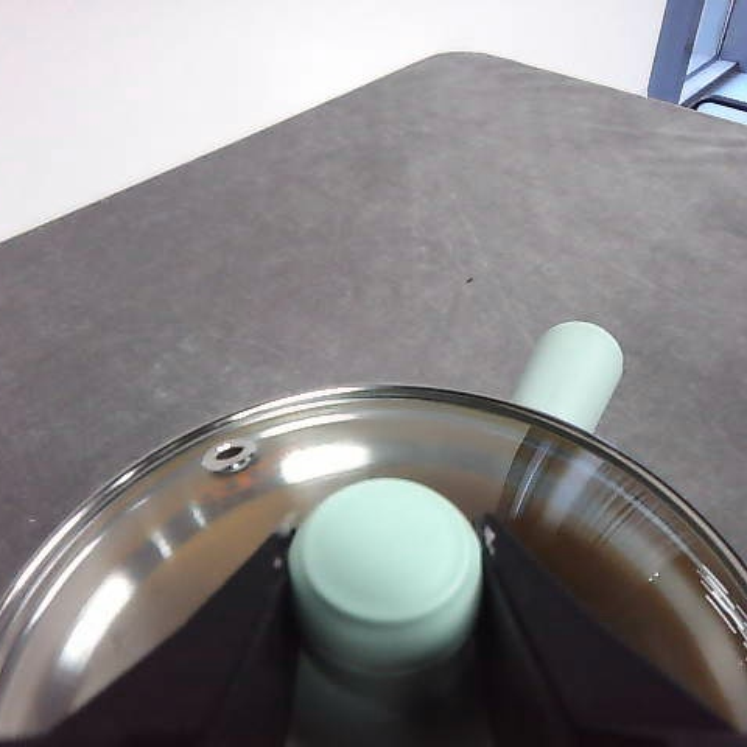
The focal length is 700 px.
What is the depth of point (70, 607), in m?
0.155
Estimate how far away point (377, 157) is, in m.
0.622
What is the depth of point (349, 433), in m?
0.191
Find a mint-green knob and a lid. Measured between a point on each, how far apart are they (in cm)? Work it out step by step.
Mint-green knob: at (383, 556), depth: about 10.9 cm
Lid: at (134, 561), depth: about 16.6 cm
Offset in the image plane: about 6.1 cm
Depth offset = 16.6 - 10.9 = 5.7 cm
Total distance = sqrt(offset in the image plane^2 + depth offset^2) = sqrt(6.1^2 + 5.7^2) = 8.3 cm
